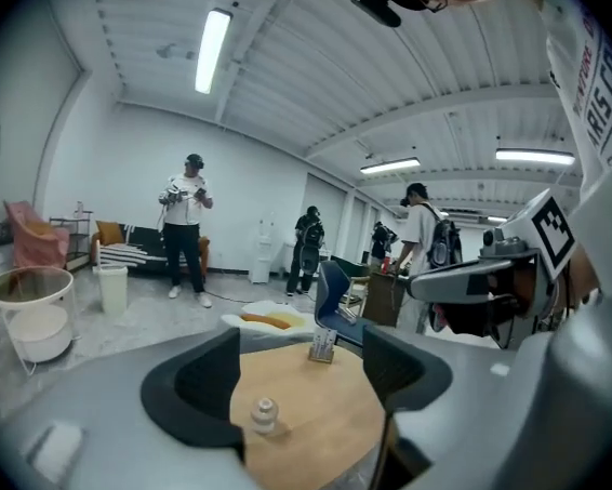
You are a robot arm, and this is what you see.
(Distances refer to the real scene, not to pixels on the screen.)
Question: How far is pixel (308, 194) away from pixel (214, 261)?
Answer: ~2.70 m

Question: Depth of pixel (316, 145) from the viewer?
Answer: ~3.20 m

Question: Of pixel (214, 261) and pixel (345, 216), which one is farther from the camera?
Answer: pixel (345, 216)

Question: What's the range from the camera to pixel (295, 285)?
Answer: ~2.78 m

Question: What's the z-distance of pixel (356, 141) from the camera?
Answer: ~2.76 m

Question: Depth to pixel (308, 194), please.
Answer: ~4.05 m

